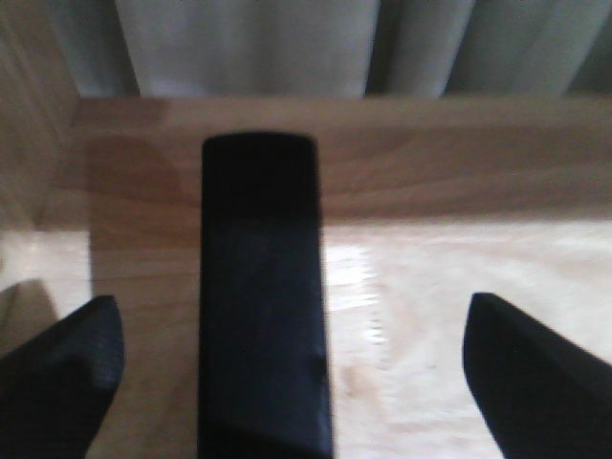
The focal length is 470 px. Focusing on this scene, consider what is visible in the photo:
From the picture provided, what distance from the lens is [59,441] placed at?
82 millimetres

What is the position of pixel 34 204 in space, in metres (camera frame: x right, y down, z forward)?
(-0.115, -0.001, 0.211)

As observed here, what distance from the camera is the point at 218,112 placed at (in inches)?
10.67

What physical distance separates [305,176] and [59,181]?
0.140 meters

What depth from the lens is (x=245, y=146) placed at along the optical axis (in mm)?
159

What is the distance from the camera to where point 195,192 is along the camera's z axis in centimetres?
23.0

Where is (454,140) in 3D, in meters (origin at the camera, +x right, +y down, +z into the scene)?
(0.086, -0.036, 0.258)

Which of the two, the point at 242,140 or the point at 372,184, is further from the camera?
the point at 372,184

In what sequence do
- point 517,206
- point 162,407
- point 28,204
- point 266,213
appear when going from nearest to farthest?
1. point 266,213
2. point 162,407
3. point 28,204
4. point 517,206

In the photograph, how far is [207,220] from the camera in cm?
14.3

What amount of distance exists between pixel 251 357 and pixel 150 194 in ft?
0.413

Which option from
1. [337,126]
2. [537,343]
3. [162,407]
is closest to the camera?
[537,343]

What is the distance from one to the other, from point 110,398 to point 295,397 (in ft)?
0.147

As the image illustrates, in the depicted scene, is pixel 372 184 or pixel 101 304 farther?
pixel 372 184

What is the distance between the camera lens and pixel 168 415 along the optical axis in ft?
0.565

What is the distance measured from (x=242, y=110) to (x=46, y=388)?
0.701 feet

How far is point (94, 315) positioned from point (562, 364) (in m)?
0.087

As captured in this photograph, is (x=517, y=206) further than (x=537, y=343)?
Yes

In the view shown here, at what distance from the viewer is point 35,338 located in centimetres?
8.7

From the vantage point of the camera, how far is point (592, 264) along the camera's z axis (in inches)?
8.45

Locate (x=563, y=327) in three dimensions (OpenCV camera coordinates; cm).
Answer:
(11.0, 5.0, 19.7)

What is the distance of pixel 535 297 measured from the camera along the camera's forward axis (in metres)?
0.204
